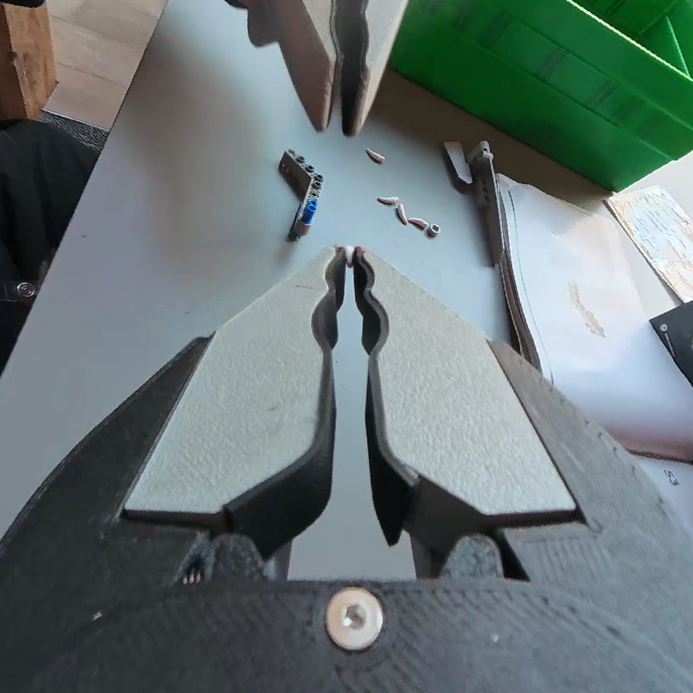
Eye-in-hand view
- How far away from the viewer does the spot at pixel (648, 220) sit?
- Around 40cm.
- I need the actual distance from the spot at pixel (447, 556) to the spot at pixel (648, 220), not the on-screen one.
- Around 43cm.
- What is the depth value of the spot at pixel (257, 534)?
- Around 7cm.
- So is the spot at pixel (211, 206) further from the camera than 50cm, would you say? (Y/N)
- N.
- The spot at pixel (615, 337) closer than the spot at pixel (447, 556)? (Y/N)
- N.
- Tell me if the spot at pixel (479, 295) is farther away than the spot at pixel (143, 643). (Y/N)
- Y.
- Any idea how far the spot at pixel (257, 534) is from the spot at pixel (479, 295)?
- Around 24cm.
